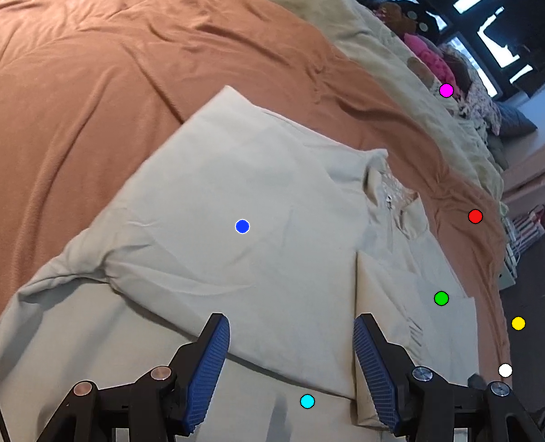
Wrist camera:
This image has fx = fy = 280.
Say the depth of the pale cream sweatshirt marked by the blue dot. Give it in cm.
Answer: 24.5 cm
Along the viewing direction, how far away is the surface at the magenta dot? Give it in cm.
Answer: 118.1 cm
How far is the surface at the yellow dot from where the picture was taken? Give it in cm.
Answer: 109.3 cm
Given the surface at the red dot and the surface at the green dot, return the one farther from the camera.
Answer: the surface at the red dot
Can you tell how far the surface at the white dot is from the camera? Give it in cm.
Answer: 48.8 cm
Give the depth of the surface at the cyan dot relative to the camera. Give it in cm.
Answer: 19.4 cm
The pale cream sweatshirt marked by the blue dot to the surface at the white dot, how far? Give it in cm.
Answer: 81.4 cm
